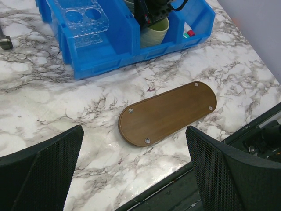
<question>Could you tell me whether the tray at (134, 129) would fit into a gap 0.2 metres wide?
a: No
b: Yes</question>
<answer>b: Yes</answer>
<question>What depth would a depth sensor at the camera report for the tray at (134, 129)?
a: 0.200 metres
b: 1.320 metres
c: 0.704 metres
d: 0.375 metres</question>
<answer>d: 0.375 metres</answer>
